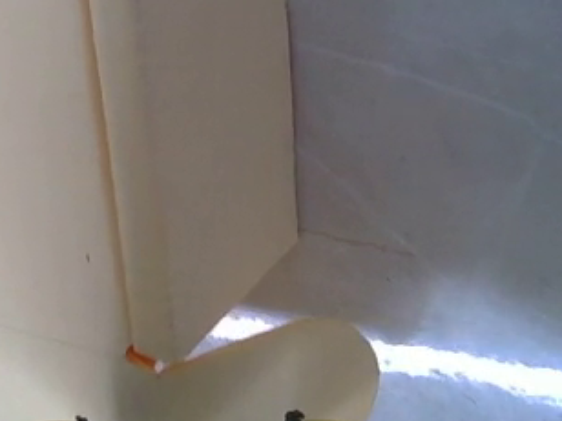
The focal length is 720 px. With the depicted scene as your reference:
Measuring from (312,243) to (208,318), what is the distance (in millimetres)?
31

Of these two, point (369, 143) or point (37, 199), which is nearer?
point (37, 199)

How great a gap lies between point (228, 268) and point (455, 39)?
1.72 inches

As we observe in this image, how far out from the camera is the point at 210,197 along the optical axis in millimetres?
93

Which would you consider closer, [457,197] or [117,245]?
[117,245]

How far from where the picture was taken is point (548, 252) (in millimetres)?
106

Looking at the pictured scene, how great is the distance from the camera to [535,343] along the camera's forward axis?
111 mm

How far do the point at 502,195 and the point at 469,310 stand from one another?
0.76 inches

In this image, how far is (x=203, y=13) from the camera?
87 mm

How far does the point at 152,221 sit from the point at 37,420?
4.2cm

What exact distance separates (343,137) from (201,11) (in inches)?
1.37

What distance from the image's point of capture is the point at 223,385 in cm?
9.7

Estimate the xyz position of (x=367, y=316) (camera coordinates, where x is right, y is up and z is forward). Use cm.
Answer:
(1.4, -1.7, 12.2)

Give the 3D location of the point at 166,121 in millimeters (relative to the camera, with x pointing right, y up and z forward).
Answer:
(-13, 10, 83)

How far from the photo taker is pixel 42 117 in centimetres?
8.2

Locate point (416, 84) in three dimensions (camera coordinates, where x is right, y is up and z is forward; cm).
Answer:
(1.9, 1.8, 10.5)

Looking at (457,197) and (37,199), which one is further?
(457,197)

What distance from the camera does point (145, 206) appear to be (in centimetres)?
8.4

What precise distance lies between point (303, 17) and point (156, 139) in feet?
0.124

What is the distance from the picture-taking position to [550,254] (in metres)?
0.106

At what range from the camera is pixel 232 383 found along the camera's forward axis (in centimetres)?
9.7
